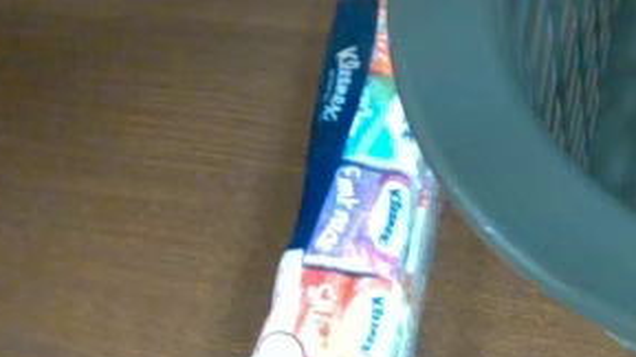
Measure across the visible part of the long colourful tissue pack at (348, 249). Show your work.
Actual size ≈ 7.3 cm
Edge pixels: (293, 237), (428, 268)
Size in the image = √((428 - 293)² + (268 - 237)²) = 139 px
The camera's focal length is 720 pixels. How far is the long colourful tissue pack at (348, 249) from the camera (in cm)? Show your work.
Depth = focal length × actual size / size in the image = 720 × 7.3 / 139 = 37.8 cm
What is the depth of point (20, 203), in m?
0.467
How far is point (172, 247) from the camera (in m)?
0.438
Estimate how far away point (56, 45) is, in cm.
50.0
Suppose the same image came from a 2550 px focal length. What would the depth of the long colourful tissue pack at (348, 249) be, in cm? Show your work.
Depth = focal length × actual size / size in the image = 2550 × 7.3 / 139 = 133.9 cm
